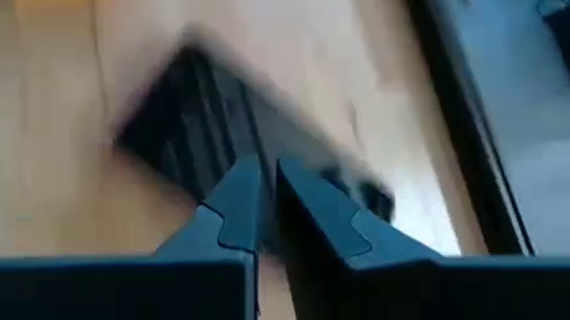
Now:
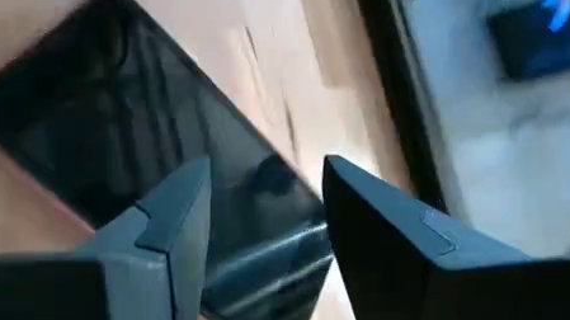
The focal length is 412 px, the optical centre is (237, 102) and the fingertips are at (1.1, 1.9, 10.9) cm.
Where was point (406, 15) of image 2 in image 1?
[458, 23]
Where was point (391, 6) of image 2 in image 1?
[441, 15]
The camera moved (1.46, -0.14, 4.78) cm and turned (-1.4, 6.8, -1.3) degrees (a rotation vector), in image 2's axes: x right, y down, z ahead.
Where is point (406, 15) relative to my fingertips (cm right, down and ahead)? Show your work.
In image 1: (458, 23)
Lens distortion: small
Without the rotation = (458, 23) rotated by (1.4, -6.8, 1.3) degrees = (401, 21)
Disparity in y = 21 - 15 = 6 px, too small to triangulate
Depth by eye ≈ 26.3 cm
Right of the camera = (x - centre x) * depth / focal length = (406 - 237) * 26.3 / 412 = 10.8 cm
Down from the camera = (y - centre y) * depth / focal length = (15 - 102) * 26.3 / 412 = -5.6 cm
Offset = (right, down, depth) - fingertips = (10.8, -5.6, 26.3) - (1.1, 1.9, 10.9) = (9.7, -7.5, 15.4) cm
Between the fingers? no
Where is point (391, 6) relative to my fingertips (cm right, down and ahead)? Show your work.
In image 1: (441, 15)
Lens distortion: small
Without the rotation = (441, 15) rotated by (1.4, -6.8, 1.3) degrees = (386, 13)
Disparity in y = 13 - 6 = 7 px, too small to triangulate
Depth by eye ≈ 25.4 cm
Right of the camera = (x - centre x) * depth / focal length = (391 - 237) * 25.4 / 412 = 9.5 cm
Down from the camera = (y - centre y) * depth / focal length = (6 - 102) * 25.4 / 412 = -5.9 cm
Offset = (right, down, depth) - fingertips = (9.5, -5.9, 25.4) - (1.1, 1.9, 10.9) = (8.4, -7.8, 14.5) cm
Between the fingers? no
